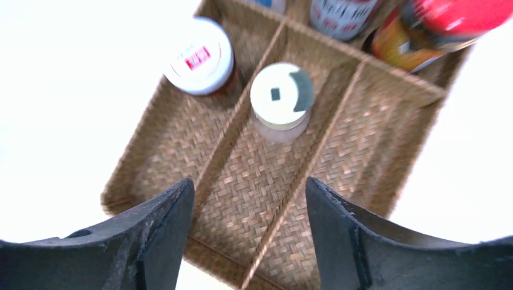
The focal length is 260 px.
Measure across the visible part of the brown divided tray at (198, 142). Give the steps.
True span ≈ 25.1 cm
Edge pixels: (210, 272), (331, 39)
Span in pixels = √((331 − 210)² + (272 − 39)²) = 263 px
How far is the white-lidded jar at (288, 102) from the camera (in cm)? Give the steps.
True span ≈ 4.7 cm
Edge pixels: (251, 102), (313, 102)
Span in pixels = 313 − 251 = 62 px
Distance from the camera = focal length × true span ÷ span in pixels = 260 × 4.7 ÷ 62 = 19.7 cm
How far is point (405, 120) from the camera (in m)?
0.29
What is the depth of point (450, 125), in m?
0.29
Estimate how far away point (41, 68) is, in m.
0.34
